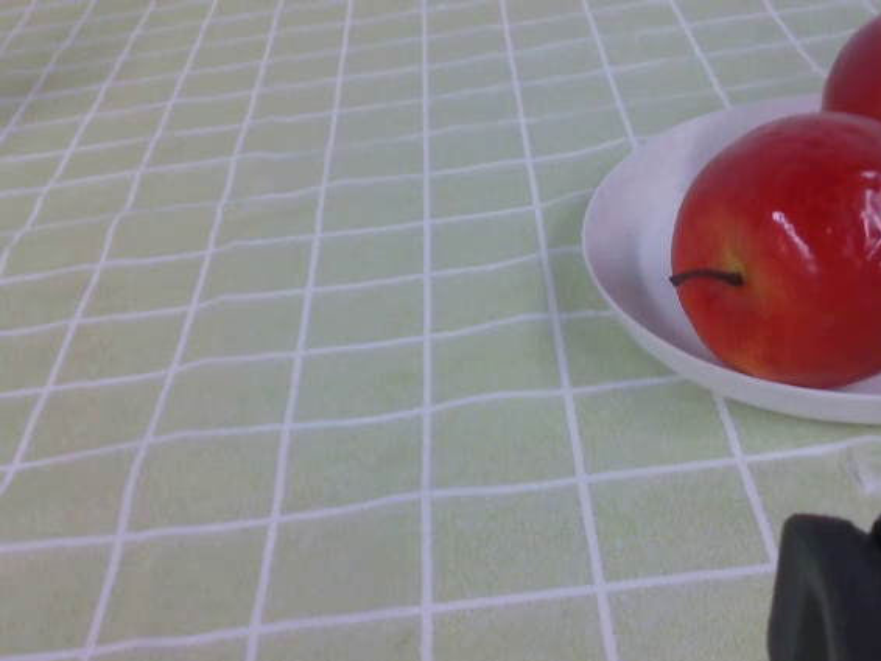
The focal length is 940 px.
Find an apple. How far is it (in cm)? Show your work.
Position in the image: (825, 232)
Edges: (794, 385), (848, 115)
Apparent size = √((848 − 794)² + (385 − 115)²) = 275 px
True size ≈ 7.8 cm
Distance from the camera = focal length × true size / apparent size = 940 × 7.8 / 275 = 26.7 cm
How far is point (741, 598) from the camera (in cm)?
25.0
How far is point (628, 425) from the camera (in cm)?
30.2
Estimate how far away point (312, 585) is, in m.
0.27
